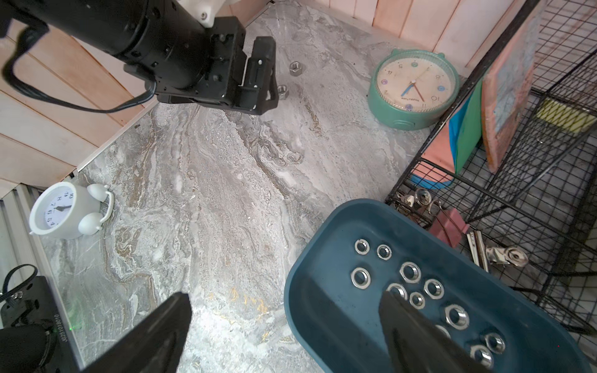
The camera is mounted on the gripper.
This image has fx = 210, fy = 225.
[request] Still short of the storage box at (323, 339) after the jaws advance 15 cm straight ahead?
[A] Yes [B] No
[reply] B
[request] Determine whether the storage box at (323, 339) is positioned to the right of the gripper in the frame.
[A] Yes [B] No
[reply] A
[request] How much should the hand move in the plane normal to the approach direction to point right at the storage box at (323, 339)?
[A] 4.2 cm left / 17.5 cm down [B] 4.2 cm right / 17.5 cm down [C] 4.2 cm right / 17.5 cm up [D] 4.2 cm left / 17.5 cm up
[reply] B
